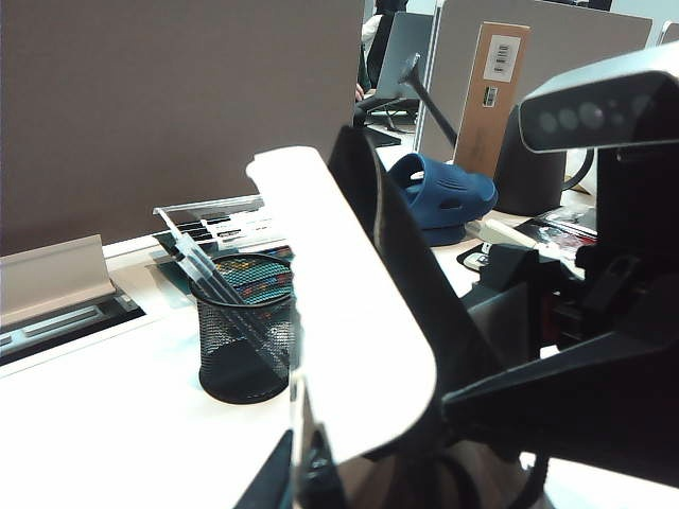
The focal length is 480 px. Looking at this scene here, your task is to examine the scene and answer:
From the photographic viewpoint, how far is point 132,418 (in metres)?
0.380

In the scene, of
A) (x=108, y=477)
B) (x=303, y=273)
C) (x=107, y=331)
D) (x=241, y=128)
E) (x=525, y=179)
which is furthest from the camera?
(x=525, y=179)

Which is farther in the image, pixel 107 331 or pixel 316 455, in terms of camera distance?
pixel 107 331

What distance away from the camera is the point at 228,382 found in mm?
406

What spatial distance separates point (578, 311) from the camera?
19.8 cm

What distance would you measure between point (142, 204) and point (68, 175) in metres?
0.090

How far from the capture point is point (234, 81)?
60.6cm

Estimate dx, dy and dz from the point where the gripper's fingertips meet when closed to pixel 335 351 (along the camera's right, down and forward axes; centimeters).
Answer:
(0.6, -1.7, 1.2)

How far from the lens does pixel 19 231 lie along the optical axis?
50.3cm

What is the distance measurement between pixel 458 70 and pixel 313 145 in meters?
0.343

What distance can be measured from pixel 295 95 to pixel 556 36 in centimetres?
63.1

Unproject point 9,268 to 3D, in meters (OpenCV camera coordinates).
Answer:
(-0.336, 0.013, 0.479)

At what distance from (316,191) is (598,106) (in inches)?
3.84

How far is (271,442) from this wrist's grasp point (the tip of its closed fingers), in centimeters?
29.8

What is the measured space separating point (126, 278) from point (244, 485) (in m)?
0.320

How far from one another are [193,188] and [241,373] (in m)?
0.311

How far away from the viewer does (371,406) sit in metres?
0.098

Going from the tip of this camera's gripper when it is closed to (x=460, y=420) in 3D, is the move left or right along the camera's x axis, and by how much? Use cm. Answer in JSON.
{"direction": "right", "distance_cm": 3.9}

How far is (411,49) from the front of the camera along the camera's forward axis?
114.8 centimetres

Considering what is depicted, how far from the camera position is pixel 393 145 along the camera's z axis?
117.3cm

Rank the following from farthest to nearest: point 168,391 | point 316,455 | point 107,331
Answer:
point 107,331
point 168,391
point 316,455

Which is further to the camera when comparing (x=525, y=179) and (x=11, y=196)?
(x=525, y=179)

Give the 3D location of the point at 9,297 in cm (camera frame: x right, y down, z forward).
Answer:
(-34.0, 4.2, 48.3)

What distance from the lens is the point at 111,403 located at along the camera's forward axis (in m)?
0.392

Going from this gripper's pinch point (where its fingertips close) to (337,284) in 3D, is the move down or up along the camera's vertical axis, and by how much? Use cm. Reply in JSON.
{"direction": "up", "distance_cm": 3.1}

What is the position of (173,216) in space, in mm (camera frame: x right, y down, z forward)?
(-191, -43, 527)
